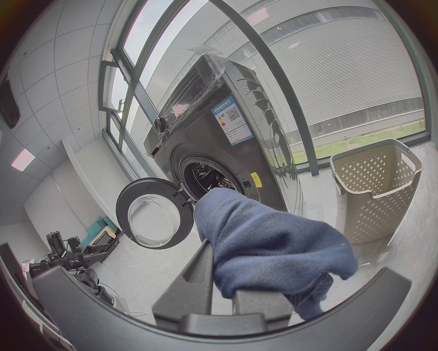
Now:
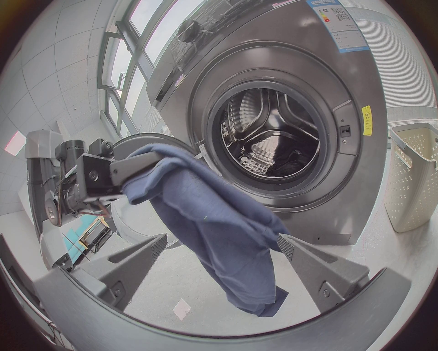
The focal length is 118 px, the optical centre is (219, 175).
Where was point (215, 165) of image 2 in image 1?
[190, 193]
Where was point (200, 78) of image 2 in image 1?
[172, 152]
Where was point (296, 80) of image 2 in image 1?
[215, 160]
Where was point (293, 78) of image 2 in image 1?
[213, 159]
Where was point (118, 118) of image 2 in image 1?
[119, 137]
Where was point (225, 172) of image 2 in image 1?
[195, 197]
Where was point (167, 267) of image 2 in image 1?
[166, 266]
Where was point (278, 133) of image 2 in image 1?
hidden
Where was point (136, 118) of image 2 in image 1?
[136, 138]
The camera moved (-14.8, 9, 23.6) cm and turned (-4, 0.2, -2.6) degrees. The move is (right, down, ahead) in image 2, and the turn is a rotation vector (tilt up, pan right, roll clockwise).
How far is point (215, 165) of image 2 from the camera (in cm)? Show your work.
Same point in image 1: (190, 193)
Lens distortion: small
With the camera's turn undone = (190, 193) rotated by (4, -0.2, 2.6) degrees = (189, 183)
Parallax in x = 189 - 215 = -26 px
Pixels from centre = 189 - 219 = -30 px
Depth = (focal length · move right - pixels from centre · move ahead) / parallax = (118 · (-14.8) - (-30) · 23.6) / (-26) = (-1746.4 - (-708)) / (-26) = -1038.4 / (-26) = 39.9 cm
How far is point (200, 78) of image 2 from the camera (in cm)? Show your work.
Same point in image 1: (172, 152)
Lens distortion: too large to triangulate
Estimated depth ≈ 23.3 cm
